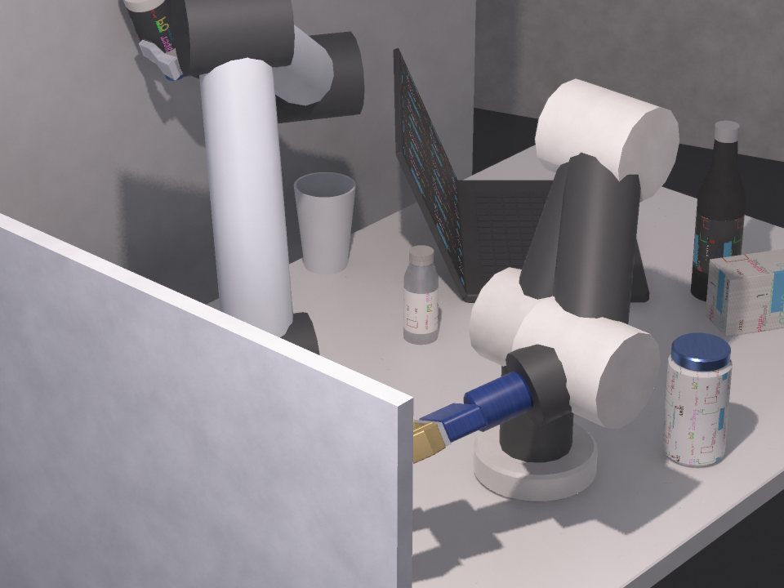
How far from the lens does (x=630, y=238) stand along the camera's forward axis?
2.292 metres

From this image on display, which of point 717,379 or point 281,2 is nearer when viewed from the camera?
point 281,2

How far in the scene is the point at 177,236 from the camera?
9.611 ft

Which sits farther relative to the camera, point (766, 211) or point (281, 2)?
point (766, 211)

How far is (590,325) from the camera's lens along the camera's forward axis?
87.61 inches

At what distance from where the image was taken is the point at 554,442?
7.904ft

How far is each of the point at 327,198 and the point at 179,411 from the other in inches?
31.70

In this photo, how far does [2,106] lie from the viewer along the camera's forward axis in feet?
8.620

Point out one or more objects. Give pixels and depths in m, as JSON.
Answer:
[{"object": "jar", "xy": [697, 399], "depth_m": 2.429}, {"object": "bottle", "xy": [719, 208], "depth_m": 2.760}]

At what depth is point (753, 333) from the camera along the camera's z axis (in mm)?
2750

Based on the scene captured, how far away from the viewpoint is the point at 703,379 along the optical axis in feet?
7.929

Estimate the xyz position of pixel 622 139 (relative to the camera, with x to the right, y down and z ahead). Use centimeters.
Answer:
(23.7, -15.9, 228.9)

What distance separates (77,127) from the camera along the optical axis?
8.956 ft

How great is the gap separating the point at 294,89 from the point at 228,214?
24.5 cm

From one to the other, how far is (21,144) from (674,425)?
2.782 ft

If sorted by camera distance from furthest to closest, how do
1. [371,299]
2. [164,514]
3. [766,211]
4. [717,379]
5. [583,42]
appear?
[583,42] → [766,211] → [371,299] → [717,379] → [164,514]

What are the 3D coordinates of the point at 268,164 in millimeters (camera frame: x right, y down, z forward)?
(-127, -133, 2294)

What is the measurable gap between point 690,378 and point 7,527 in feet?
2.451
